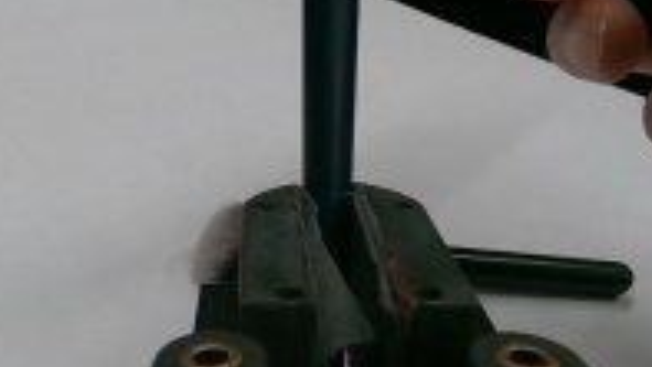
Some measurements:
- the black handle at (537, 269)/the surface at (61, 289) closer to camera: The surface at (61, 289).
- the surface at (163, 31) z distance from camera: 37.2 cm.
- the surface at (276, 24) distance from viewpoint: 41.5 cm.
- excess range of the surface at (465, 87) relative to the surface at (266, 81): 5.4 cm.
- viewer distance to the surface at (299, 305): 7.5 cm.
